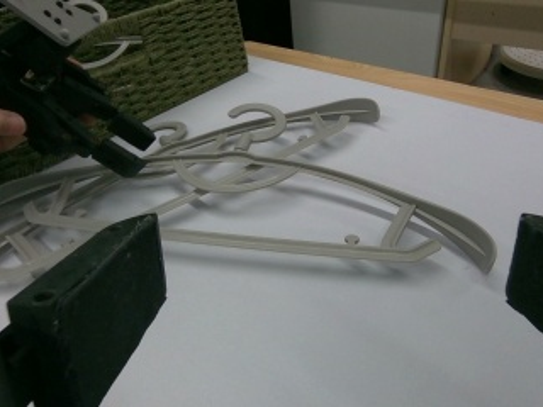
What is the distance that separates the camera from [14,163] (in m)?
0.414

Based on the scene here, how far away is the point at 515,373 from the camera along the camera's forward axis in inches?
7.37

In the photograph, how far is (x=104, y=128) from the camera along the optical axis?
0.435m

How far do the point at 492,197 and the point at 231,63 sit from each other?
15.71 inches

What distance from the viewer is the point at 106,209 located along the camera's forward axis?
1.173 feet

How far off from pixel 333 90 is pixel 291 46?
1.211 meters

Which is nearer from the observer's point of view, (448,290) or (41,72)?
(448,290)

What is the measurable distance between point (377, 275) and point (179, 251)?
0.509 ft

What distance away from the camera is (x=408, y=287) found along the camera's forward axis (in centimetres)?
23.9

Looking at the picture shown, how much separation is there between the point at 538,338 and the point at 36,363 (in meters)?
0.240

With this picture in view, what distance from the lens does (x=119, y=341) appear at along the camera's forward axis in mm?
77

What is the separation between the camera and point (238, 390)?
0.209 meters

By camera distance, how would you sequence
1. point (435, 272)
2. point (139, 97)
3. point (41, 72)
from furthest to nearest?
1. point (139, 97)
2. point (41, 72)
3. point (435, 272)

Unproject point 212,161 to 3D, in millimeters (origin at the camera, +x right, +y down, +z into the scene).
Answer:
(-59, -43, 387)

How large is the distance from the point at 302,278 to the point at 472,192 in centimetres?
16.4

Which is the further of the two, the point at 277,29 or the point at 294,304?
the point at 277,29

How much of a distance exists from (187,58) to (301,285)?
0.367m

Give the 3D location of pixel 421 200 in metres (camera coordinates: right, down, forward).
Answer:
(0.112, -0.002, 0.266)

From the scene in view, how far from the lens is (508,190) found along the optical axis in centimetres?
29.1

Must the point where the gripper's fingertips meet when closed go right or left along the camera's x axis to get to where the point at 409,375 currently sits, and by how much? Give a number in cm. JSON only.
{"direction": "right", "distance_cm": 5.8}

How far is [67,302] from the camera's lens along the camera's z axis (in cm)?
6.2

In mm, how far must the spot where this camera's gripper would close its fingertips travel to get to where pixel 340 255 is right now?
147

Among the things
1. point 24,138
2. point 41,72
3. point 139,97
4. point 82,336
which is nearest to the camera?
point 82,336

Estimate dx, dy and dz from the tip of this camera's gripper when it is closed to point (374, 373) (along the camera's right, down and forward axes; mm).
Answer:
(39, 89, 90)

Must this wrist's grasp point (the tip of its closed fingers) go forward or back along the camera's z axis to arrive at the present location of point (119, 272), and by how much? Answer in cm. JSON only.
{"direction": "back", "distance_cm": 3.5}

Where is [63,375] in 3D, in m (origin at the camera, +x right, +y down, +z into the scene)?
(-0.034, 0.028, 0.063)

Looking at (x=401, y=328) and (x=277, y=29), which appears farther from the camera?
(x=277, y=29)
